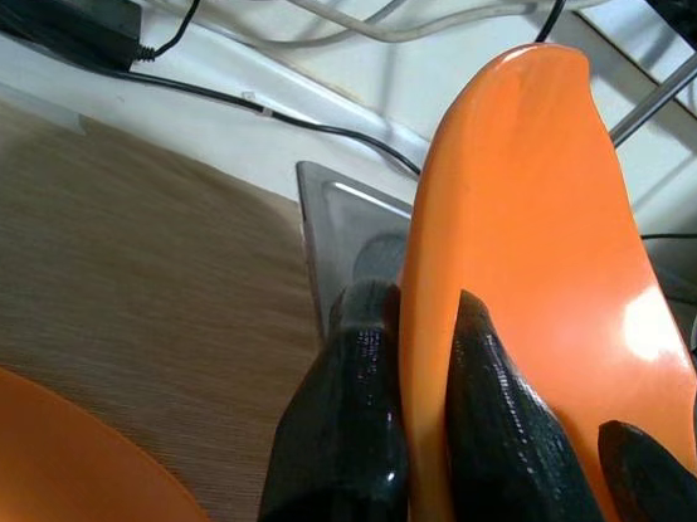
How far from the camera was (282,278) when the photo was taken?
30.5 centimetres

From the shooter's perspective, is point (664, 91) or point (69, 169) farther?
point (664, 91)

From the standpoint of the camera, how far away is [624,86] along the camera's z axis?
495 millimetres

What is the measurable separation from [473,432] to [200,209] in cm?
27.3

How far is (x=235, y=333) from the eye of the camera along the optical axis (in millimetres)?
254

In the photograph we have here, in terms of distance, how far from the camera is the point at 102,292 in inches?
8.96

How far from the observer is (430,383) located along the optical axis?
0.211 feet

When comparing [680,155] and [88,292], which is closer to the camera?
[88,292]

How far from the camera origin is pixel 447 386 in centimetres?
6.6

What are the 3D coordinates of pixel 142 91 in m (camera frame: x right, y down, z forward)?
(-0.144, -0.119, 0.358)

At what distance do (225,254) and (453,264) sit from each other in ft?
0.775

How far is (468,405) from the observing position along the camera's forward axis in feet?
0.203

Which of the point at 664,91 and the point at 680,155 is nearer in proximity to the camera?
the point at 664,91

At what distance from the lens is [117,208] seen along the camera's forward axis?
0.881ft

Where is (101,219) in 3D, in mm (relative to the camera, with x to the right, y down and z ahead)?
(-125, -21, 257)

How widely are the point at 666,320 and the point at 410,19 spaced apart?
0.315 m

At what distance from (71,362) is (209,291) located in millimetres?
80
